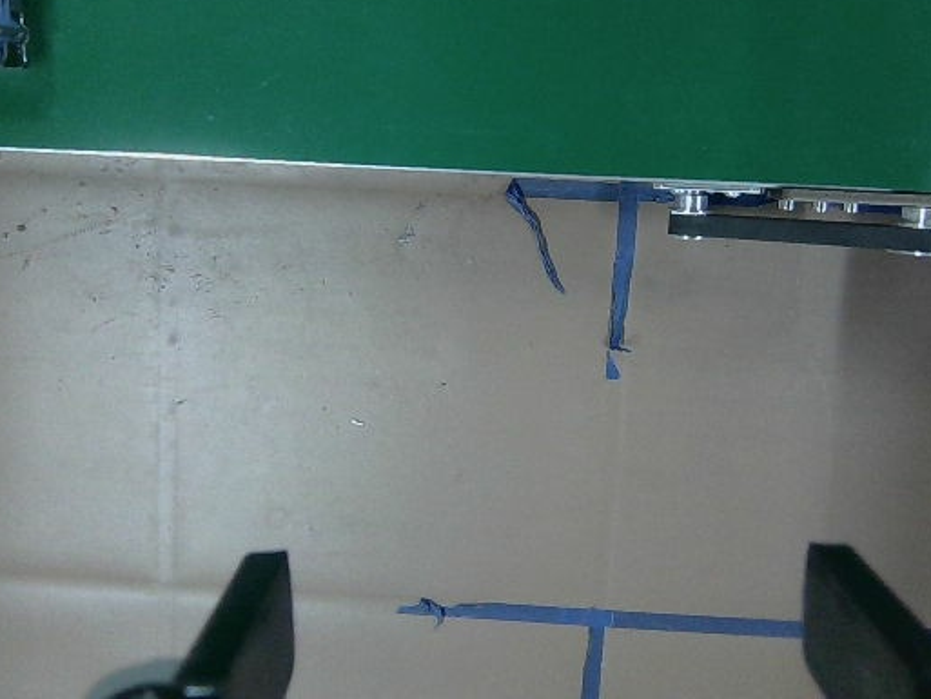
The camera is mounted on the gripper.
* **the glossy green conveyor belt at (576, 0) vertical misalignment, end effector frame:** 14.9cm up
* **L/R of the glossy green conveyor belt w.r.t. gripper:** Right
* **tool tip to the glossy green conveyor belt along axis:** 22.9cm
